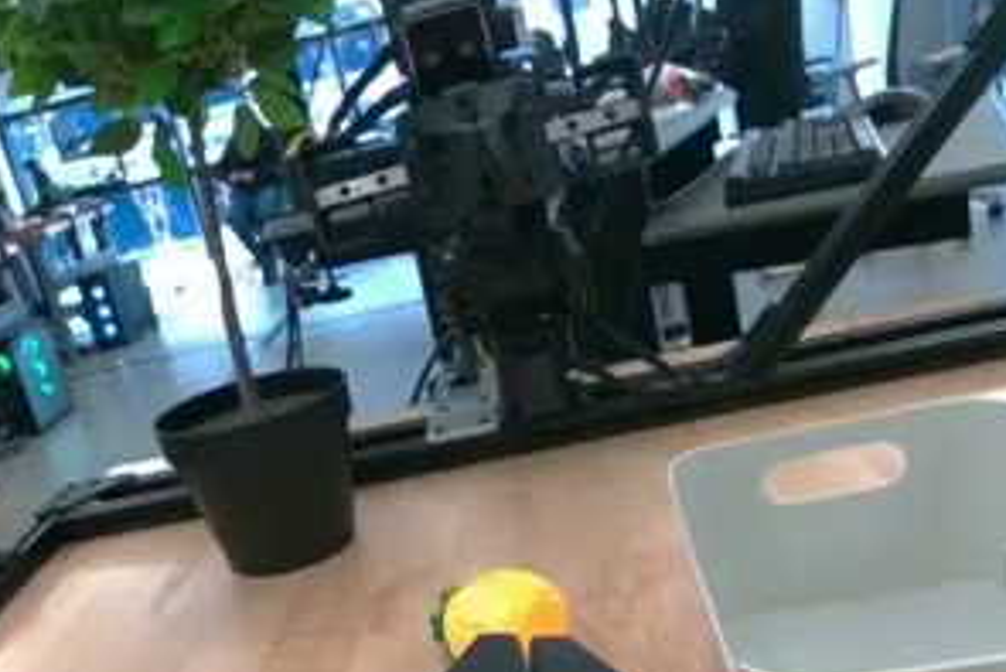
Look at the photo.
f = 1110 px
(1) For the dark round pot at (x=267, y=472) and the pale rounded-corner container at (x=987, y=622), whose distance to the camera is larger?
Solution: dark round pot
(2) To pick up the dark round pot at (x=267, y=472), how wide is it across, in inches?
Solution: 3.7
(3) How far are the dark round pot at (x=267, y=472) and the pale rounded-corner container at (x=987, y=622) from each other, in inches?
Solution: 14.7
